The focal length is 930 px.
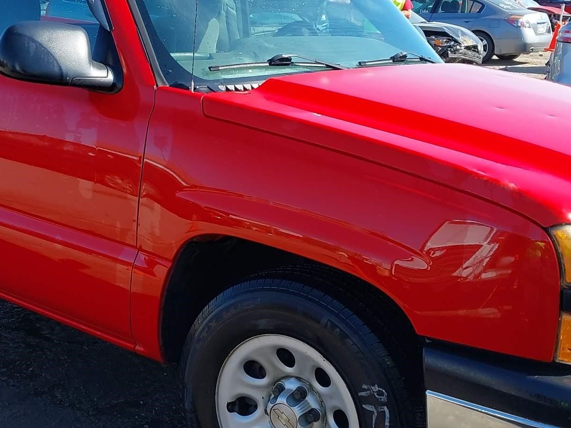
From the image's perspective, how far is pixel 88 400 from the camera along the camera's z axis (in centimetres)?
376

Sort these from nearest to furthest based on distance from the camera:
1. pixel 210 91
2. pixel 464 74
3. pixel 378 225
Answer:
pixel 378 225 < pixel 210 91 < pixel 464 74

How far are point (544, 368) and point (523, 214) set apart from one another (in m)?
0.40

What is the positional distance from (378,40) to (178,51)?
1010 mm

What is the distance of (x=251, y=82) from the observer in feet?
10.2

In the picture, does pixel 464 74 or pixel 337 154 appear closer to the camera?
pixel 337 154

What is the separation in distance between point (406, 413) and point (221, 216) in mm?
795

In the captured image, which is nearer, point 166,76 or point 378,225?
point 378,225

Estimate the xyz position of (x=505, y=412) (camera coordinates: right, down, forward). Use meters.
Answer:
(0.55, 0.50, 2.34)

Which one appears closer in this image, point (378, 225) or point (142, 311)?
point (378, 225)

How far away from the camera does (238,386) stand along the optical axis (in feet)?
9.56

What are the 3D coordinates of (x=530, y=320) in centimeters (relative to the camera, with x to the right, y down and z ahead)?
(61, 27, 235)

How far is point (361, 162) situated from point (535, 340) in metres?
0.66

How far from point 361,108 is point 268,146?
0.35 m

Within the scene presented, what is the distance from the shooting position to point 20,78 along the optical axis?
298cm

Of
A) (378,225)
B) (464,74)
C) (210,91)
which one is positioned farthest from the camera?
(464,74)

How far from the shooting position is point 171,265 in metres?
2.99

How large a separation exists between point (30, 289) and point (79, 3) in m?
1.08

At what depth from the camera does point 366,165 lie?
101 inches

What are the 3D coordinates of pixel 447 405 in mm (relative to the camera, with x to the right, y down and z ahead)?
(419, 497, 2419)

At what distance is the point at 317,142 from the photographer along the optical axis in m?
2.65

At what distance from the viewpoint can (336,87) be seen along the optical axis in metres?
3.10

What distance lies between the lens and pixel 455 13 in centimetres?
1946
